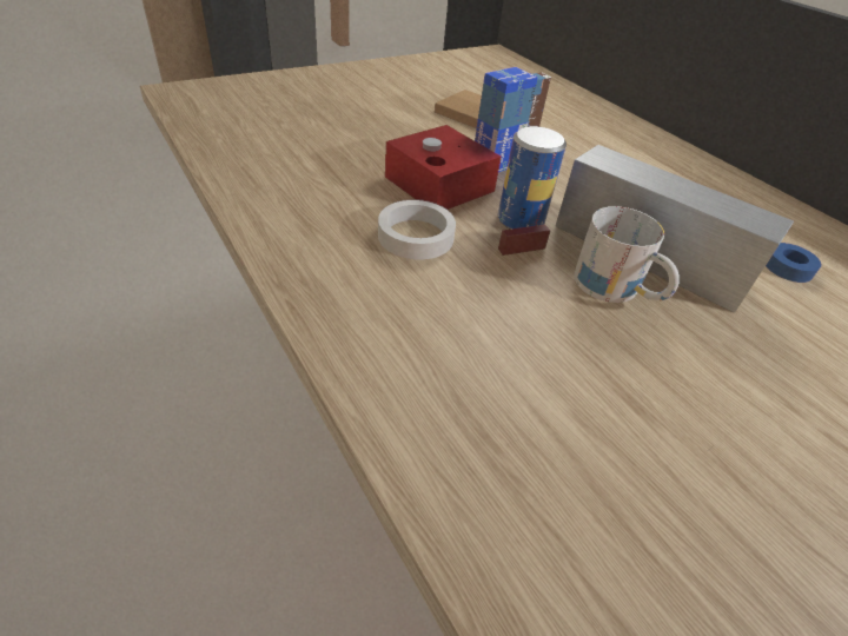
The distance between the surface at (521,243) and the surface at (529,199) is 0.058 m.
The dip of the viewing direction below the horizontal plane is 43°.
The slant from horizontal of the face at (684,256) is 90°.
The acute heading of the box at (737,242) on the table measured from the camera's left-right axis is 41°.
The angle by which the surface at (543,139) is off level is 0°.
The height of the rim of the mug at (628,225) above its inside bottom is 0.078 m.
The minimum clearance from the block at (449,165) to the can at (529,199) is 0.043 m.
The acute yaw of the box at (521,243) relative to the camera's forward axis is 67°.
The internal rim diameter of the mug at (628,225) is 0.078 m.
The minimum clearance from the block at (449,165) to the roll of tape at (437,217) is 0.013 m.
